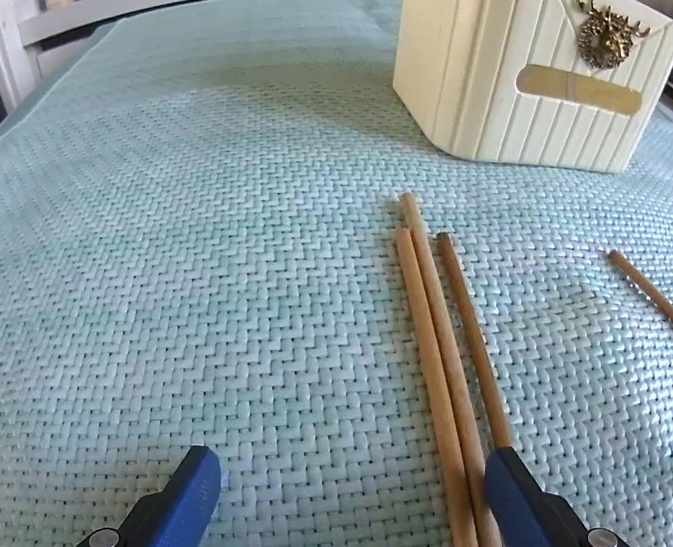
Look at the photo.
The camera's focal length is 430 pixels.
Q: depth from camera for the spot at <70, 410>
Measure in centimeters. Write numbers in words.
A: thirteen centimetres
Q: Is the woven pale-green mat at <144, 297> farther from the camera than the spot at <387, 478>, or is it the other way around?
A: the woven pale-green mat at <144, 297>
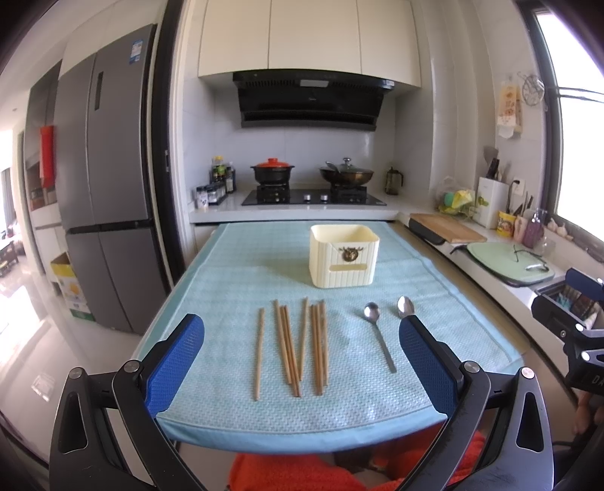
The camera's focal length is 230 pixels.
Q: depth from camera for the blue cloth at <227, 287>
Measure in centimeters. Write numbers in words.
A: fifty-eight centimetres
Q: Is the chopsticks at <304, 340> farther from the camera than the cream holder at <344, 255>, or is it the other way around?
A: the cream holder
